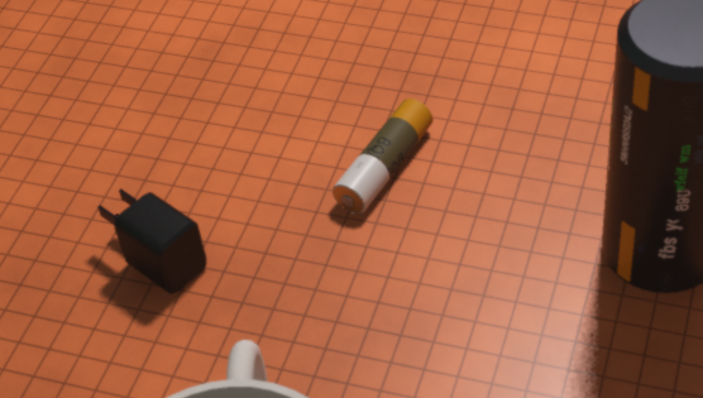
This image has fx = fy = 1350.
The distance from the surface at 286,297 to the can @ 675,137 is 7.6 inches.
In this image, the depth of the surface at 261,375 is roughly 20.8 inches.
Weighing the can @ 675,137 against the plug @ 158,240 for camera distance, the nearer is the can.
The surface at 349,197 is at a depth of 24.8 inches.
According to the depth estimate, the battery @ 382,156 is 25.1 inches from the camera.
